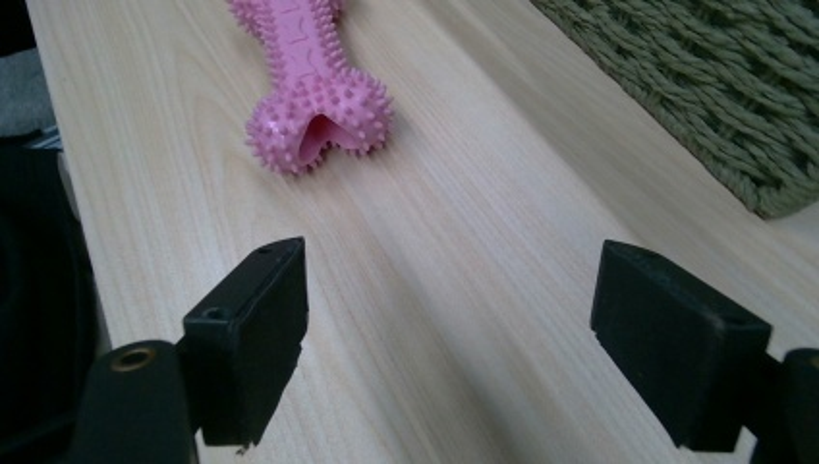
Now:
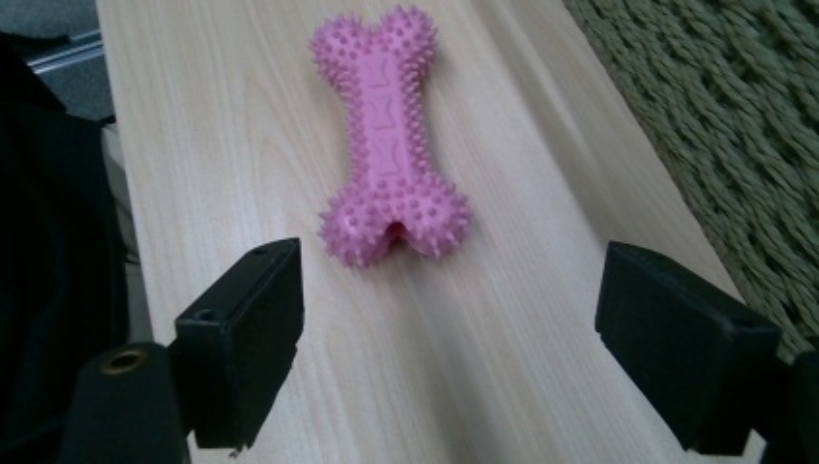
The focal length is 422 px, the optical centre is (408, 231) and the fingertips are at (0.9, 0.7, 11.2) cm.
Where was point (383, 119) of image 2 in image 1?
[296, 34]
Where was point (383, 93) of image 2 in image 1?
[294, 15]
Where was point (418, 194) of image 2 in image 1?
[334, 84]
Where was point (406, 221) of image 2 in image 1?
[326, 110]
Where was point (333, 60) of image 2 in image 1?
[246, 2]
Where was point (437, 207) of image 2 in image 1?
[353, 90]
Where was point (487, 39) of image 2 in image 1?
out of view
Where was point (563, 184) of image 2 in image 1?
[483, 76]
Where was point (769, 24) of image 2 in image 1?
out of view
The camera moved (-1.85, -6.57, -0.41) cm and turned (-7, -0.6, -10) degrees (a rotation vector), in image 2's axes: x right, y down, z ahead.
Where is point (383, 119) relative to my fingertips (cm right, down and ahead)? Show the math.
Same point in image 1: (296, 34)
Lens distortion: small
Corrected for the turn = (296, 34) rotated by (7, 0.6, 10) degrees = (336, -50)
Parallax in y = -50 - 119 = -169 px
Pixels from centre = -50 - 231 = -281 px
Depth = (focal length * move down - pixels from centre * move ahead) / parallax = (422 * (-6.57) - (-281) * (-0.41)) / (-169) = (-2772.54 - 115.21) / (-169) = -2887.75 / (-169) = 17.1 cm
Right of the camera = (x - centre x) * depth / focal length = (383 - 408) * 17.1 / 422 = -1.0 cm
Down from the camera = (y - centre y) * depth / focal length = (119 - 231) * 17.1 / 422 = -4.5 cm
Offset = (right, down, depth) - fingertips = (-1.0, -4.5, 17.1) - (0.9, 0.7, 11.2) = (-1.9, -5.2, 5.9) cm
Between the fingers? no
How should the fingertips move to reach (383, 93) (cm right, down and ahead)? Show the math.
Same point in image 1: (294, 15)
Lens distortion: small
Corrected for the turn = (294, 15) rotated by (7, 0.6, 10) degrees = (337, -72)
Parallax in y = -72 - 93 = -165 px
Pixels from centre = -72 - 231 = -303 px
Depth = (focal length * move down - pixels from centre * move ahead) / parallax = (422 * (-6.57) - (-303) * (-0.41)) / (-165) = (-2772.54 - 124.23) / (-165) = -2896.77 / (-165) = 17.6 cm
Right of the camera = (x - centre x) * depth / focal length = (383 - 408) * 17.6 / 422 = -1.0 cm
Down from the camera = (y - centre y) * depth / focal length = (93 - 231) * 17.6 / 422 = -5.8 cm
Offset = (right, down, depth) - fingertips = (-1.0, -5.8, 17.6) - (0.9, 0.7, 11.2) = (-1.9, -6.5, 6.4) cm
Between the fingers? no
